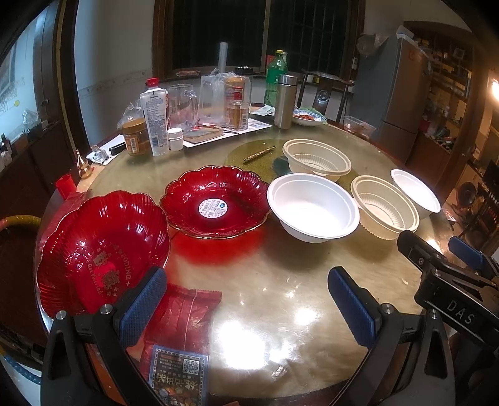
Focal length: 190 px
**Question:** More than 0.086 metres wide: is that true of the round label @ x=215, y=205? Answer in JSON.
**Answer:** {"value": false}

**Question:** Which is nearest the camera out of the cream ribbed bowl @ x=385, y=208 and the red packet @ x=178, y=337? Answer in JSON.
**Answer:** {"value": "red packet"}

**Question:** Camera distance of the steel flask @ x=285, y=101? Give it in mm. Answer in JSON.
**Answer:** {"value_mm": 533}

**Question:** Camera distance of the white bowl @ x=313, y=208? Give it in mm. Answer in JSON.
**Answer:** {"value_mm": 287}

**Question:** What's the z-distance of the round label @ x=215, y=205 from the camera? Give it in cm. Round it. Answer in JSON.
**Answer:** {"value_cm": 29}

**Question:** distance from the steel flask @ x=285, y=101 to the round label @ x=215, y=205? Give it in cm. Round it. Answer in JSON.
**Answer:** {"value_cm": 45}

